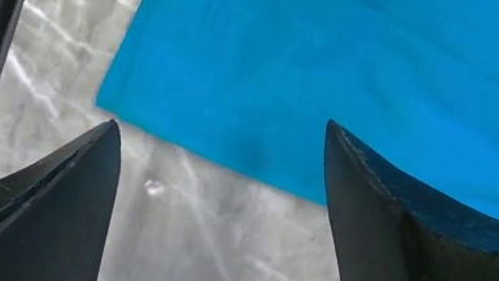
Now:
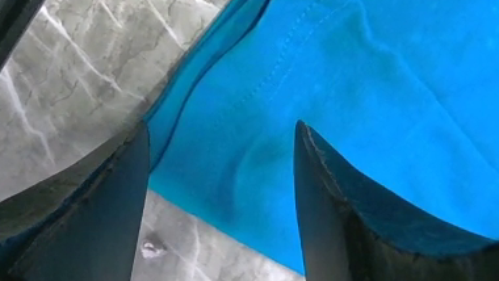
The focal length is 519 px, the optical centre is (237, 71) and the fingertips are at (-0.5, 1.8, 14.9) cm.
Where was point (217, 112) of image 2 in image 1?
[169, 54]
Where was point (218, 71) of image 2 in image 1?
[157, 18]
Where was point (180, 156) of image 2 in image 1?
[151, 98]
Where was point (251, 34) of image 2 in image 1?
out of view
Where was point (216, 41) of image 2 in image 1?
out of view
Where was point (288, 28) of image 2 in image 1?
out of view
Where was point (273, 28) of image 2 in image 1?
out of view
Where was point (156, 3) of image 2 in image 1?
out of view
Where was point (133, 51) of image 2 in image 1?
[96, 20]
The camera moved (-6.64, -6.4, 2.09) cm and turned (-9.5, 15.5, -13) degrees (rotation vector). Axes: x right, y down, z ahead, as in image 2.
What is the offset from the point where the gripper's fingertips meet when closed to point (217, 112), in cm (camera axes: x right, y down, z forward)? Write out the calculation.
Match in image 1: (169, 54)
Lens distortion: small
Corrected for the turn = (169, 54) rotated by (9.5, -15.5, 13) degrees = (31, -71)
Shift in x = 31 - 217 = -186 px
Pixels from centre = 31 - 237 = -206 px
Depth = (focal length · move right - pixels from centre · move ahead) / shift = (519 · (-6.64) - (-206) · 2.09) / (-186) = (-3446.16 - (-430.54)) / (-186) = -3015.62 / (-186) = 16.2 cm
Right of the camera = (x - centre x) · depth / focal length = (217 - 237) · 16.2 / 519 = -0.6 cm
Down from the camera = (y - centre y) · depth / focal length = (112 - 71) · 16.2 / 519 = 1.3 cm
From the fingertips = (right, down, depth) - fingertips = (-0.6, 1.3, 16.2) - (-0.5, 1.8, 14.9) = (-0.1, -0.5, 1.3) cm
Between the fingers? maybe
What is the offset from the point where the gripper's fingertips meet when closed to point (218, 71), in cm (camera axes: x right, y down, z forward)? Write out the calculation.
Match in image 1: (157, 18)
Lens distortion: small
Corrected for the turn = (157, 18) rotated by (9.5, -15.5, 13) degrees = (25, -115)
Shift in x = 25 - 218 = -193 px
Pixels from centre = 25 - 237 = -212 px
Depth = (focal length · move right - pixels from centre · move ahead) / shift = (519 · (-6.64) - (-212) · 2.09) / (-193) = (-3446.16 - (-443.08)) / (-193) = -3003.08 / (-193) = 15.6 cm
Right of the camera = (x - centre x) · depth / focal length = (218 - 237) · 15.6 / 519 = -0.6 cm
Down from the camera = (y - centre y) · depth / focal length = (71 - 71) · 15.6 / 519 = 0.0 cm
From the fingertips = (right, down, depth) - fingertips = (-0.6, 0.0, 15.6) - (-0.5, 1.8, 14.9) = (-0.1, -1.8, 0.7) cm
Between the fingers? no
